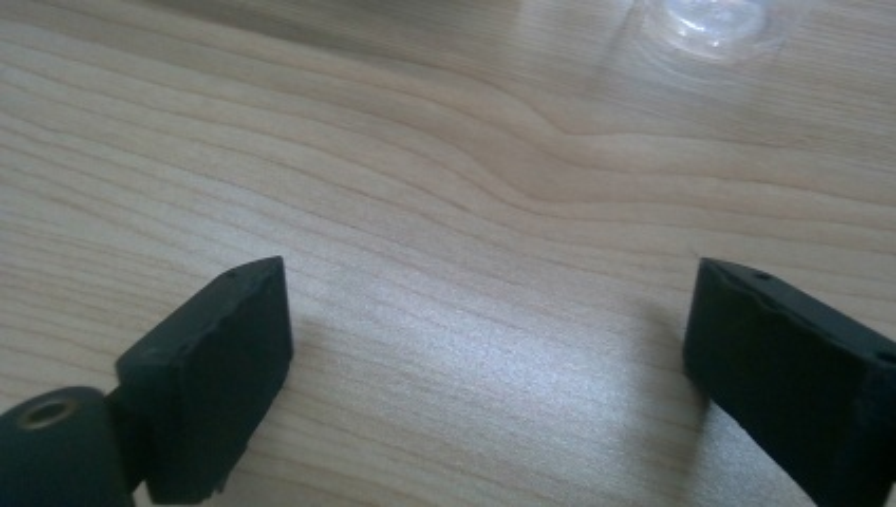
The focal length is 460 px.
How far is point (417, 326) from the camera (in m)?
0.104
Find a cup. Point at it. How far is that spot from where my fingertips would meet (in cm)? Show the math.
Where the fingertips would meet: at (483, 279), depth ~ 11.2 cm
Cup: at (723, 30), depth ~ 14.7 cm
Ahead = object depth - fingertip depth = 14.7 - 11.2 = 3.5 cm
Right of the fingertips ~ 8.1 cm
Down from the fingertips ~ -7.8 cm
Distance = sqrt(ahead**2 + right**2 + down**2) = sqrt(3.5**2 + 8.1**2 + (-7.8)**2) = 11.8 cm
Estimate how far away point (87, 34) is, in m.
0.150
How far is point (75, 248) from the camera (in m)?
0.113
